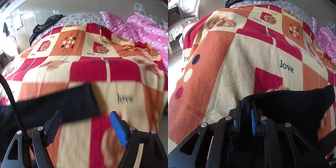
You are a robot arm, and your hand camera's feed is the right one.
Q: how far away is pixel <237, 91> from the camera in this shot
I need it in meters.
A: 0.170 m
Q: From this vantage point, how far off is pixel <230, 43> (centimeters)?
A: 20.7 cm
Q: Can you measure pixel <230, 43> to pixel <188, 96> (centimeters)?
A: 18.2 cm
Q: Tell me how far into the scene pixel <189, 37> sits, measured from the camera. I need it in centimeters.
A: 27.4 cm
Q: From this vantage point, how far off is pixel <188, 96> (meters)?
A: 0.132 m
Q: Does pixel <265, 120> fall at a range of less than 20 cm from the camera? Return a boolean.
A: True
